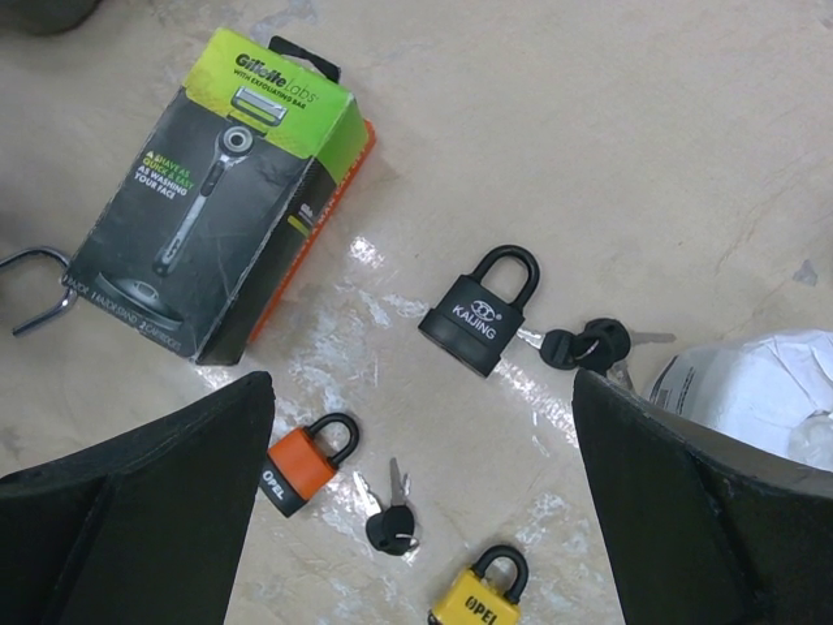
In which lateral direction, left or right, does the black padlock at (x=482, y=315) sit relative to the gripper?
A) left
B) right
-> B) right
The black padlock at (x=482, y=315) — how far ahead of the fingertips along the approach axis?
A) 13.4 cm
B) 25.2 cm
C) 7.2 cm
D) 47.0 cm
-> A) 13.4 cm
